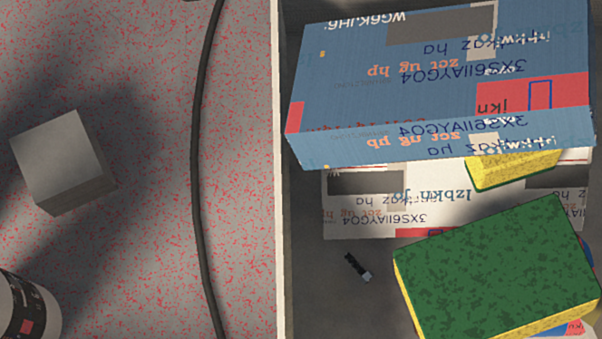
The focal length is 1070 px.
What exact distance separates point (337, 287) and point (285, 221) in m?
0.094

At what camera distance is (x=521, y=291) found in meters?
0.634

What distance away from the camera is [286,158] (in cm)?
74.3

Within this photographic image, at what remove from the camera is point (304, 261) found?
761 millimetres

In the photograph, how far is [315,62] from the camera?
0.668 meters

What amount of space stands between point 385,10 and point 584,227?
0.209 metres

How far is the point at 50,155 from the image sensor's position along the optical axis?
736 mm

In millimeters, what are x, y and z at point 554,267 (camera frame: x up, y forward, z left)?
(-59, 637, -152)

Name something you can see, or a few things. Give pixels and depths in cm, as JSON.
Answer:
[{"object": "box", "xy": [447, 82], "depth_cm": 62.3}, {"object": "bolt", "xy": [359, 269], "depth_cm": 75.1}]

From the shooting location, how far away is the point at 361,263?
2.489 feet

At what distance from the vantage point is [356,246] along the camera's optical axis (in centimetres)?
76.2

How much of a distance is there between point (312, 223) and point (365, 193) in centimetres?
6.6

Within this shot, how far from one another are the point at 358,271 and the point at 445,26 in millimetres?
194

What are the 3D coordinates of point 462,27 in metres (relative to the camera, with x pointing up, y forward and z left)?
(0.086, 0.645, -0.098)

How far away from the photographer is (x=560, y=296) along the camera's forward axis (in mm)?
630
